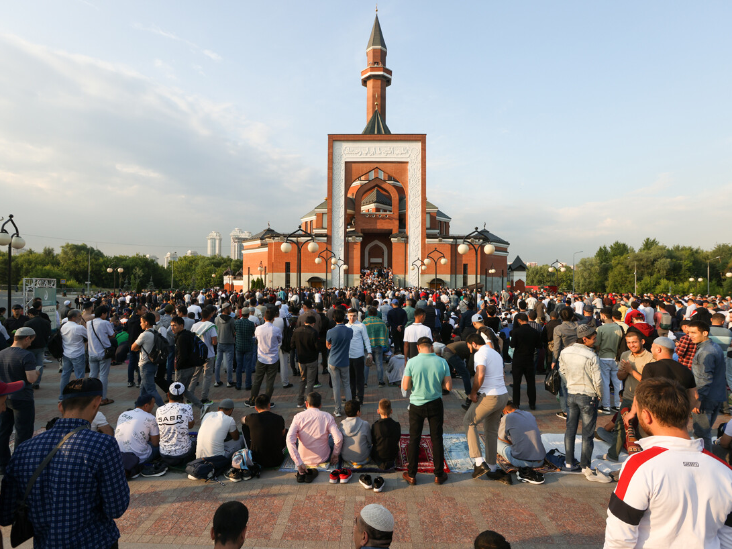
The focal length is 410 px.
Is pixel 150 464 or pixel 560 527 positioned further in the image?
pixel 150 464

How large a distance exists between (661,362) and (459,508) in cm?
271

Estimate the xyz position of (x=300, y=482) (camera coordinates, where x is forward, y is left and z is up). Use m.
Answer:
(4.82, 0.77, -2.43)

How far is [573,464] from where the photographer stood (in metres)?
5.02

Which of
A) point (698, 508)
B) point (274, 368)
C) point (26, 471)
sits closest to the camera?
point (698, 508)

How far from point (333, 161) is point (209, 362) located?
3293 cm

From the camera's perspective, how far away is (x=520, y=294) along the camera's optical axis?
23085mm

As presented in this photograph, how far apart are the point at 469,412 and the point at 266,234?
3362 cm

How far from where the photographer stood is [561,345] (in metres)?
6.91

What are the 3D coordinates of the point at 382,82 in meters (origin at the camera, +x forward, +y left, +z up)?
(48.52, -2.01, 22.73)

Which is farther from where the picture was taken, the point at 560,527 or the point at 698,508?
the point at 560,527

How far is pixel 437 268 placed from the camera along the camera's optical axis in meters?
38.7

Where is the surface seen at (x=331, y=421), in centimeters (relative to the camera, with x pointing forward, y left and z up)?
(500, 42, -179)

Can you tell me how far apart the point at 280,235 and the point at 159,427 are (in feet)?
109

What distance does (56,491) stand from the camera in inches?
86.3

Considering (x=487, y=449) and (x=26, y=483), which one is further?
(x=487, y=449)

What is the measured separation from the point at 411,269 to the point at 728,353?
30915 millimetres

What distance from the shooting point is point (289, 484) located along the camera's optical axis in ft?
15.7

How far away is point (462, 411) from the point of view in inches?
290

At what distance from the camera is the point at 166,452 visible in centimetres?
510

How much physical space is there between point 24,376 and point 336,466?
3962 millimetres

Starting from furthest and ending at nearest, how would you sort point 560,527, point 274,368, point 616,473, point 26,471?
1. point 274,368
2. point 616,473
3. point 560,527
4. point 26,471

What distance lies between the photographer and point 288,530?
387cm
